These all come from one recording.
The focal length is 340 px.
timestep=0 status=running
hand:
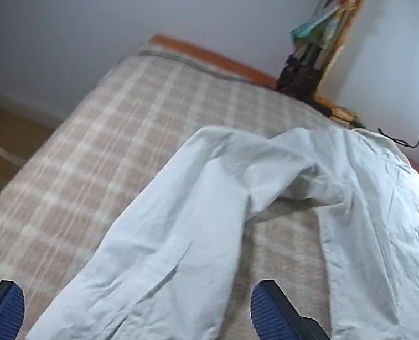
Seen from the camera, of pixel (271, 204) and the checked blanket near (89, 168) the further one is pixel (271, 204).
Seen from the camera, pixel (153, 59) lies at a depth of 536mm.
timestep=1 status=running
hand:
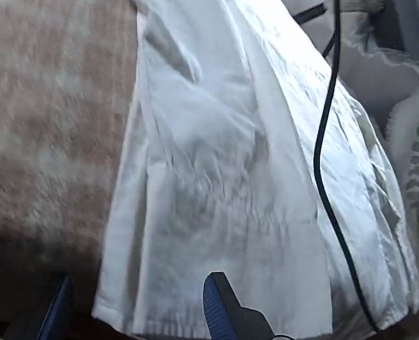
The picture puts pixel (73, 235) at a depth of 98mm.
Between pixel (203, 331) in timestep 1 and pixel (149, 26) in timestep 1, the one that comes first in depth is pixel (203, 331) in timestep 1.
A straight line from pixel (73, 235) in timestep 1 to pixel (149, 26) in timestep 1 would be 134mm long.
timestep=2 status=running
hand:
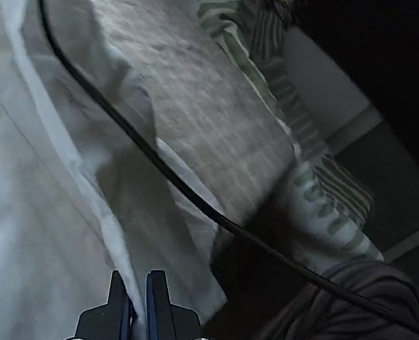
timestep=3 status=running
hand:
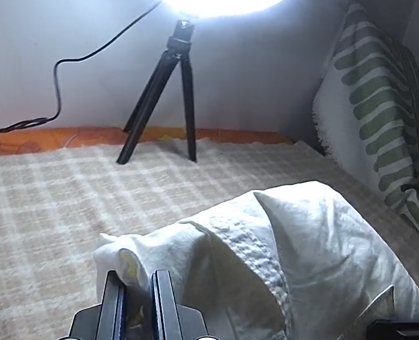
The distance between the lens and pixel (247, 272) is 147mm.
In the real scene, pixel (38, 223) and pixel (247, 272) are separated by 220mm, point to point.
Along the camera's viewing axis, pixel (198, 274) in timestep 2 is 157mm out.
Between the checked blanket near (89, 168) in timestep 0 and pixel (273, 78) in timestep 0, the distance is 474mm.
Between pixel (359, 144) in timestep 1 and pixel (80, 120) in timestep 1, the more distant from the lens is pixel (359, 144) in timestep 1.
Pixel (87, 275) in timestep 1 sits 101mm from the camera.
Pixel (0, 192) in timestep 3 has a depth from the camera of 293mm.
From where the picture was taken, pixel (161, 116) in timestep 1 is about 151mm away.
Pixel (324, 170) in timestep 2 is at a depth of 969mm.
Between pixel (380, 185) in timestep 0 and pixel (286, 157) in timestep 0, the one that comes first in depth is pixel (286, 157) in timestep 0.
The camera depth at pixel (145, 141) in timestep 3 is 511mm.
